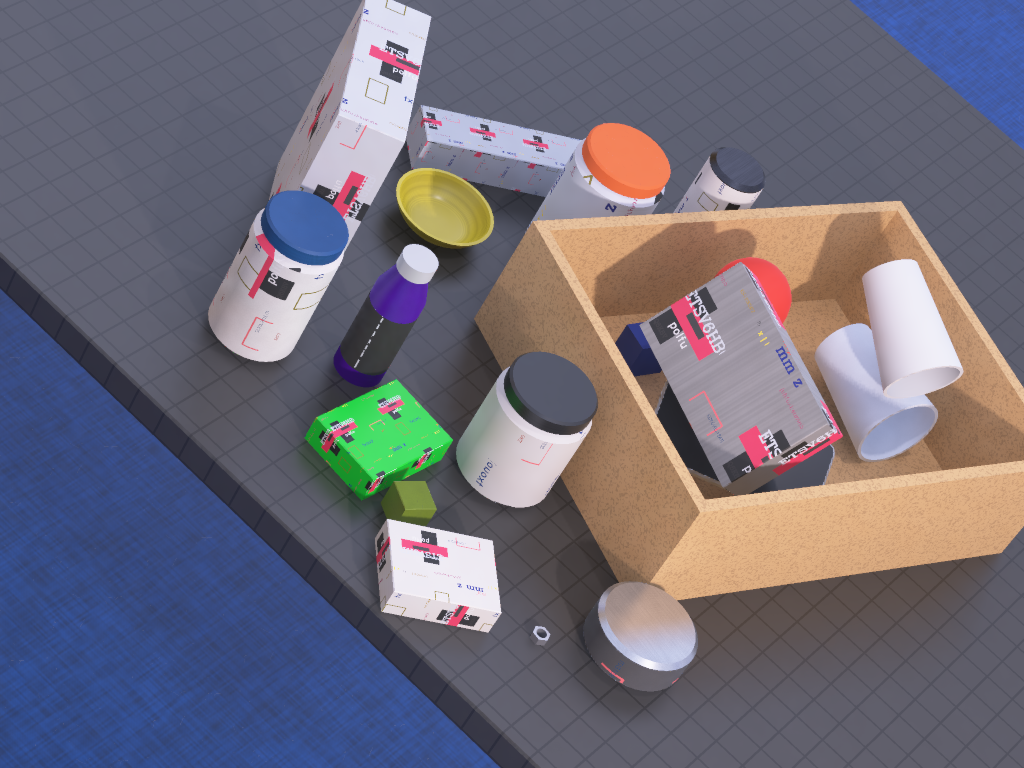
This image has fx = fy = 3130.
what is distance of the surface at [568, 231] to the camera
Tell me briefly.
=> About 2.53 m from the camera.
How much distance separates the camera from the can at [640, 636]? Tell me briefly.
=> 2.38 m or so.
How far into the scene is the bottle at [386, 318], counting from the camera? Tell me briefly.
=> I'd say 2.43 m.
